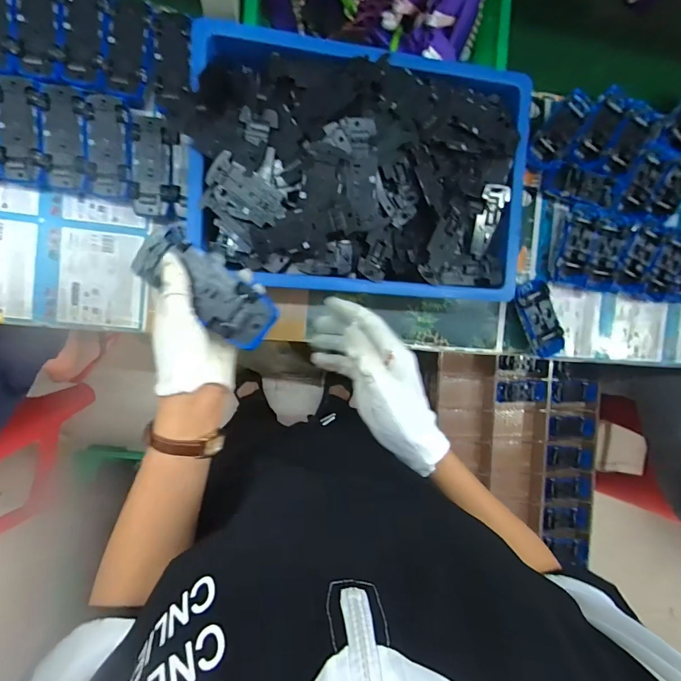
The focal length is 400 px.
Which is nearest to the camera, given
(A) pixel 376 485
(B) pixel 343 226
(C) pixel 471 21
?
(A) pixel 376 485

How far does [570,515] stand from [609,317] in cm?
64.1

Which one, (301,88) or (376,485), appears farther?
(301,88)

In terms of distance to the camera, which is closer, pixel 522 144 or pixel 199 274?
pixel 199 274

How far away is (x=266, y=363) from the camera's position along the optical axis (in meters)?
1.204

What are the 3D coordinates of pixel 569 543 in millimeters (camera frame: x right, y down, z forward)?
(634, 561, 1116)

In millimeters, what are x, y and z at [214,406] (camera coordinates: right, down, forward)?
(-109, 57, 351)

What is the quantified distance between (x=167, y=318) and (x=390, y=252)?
31.4 cm

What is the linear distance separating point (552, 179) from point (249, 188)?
511mm

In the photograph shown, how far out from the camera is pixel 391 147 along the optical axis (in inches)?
19.64

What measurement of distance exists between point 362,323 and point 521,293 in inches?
16.87

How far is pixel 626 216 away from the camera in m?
0.717

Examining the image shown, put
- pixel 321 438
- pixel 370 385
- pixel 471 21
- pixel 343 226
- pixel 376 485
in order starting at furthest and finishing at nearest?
pixel 471 21 > pixel 343 226 > pixel 321 438 > pixel 376 485 > pixel 370 385

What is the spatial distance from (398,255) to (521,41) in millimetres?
539

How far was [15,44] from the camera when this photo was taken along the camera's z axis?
1.675ft

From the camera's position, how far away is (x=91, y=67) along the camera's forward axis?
526mm

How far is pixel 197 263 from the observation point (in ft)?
1.143

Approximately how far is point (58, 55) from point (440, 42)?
1.717ft

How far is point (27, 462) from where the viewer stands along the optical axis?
0.986 m

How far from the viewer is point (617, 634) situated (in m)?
0.255

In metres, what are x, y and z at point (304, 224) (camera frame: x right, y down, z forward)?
(-0.044, -0.139, 0.484)

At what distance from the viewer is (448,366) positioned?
1107mm

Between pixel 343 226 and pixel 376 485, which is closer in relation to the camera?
pixel 376 485
